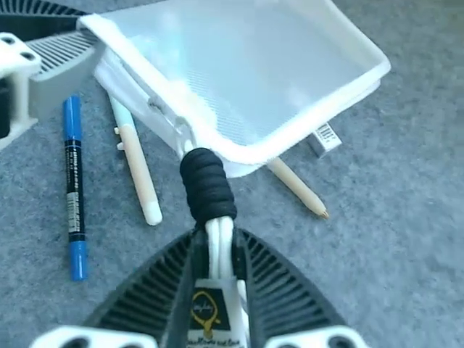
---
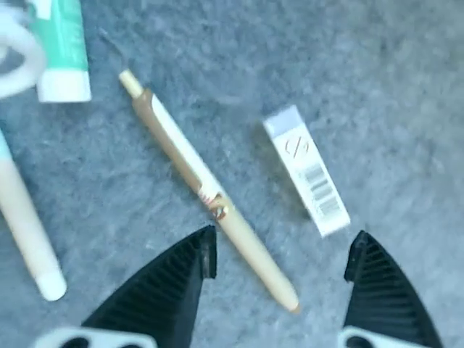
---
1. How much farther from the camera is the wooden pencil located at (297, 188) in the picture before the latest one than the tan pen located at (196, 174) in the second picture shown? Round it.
9 centimeters
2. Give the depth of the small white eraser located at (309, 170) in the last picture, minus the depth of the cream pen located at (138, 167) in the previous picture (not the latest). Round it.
-9 centimeters
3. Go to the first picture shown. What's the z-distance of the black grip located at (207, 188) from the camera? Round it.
about 13 centimeters
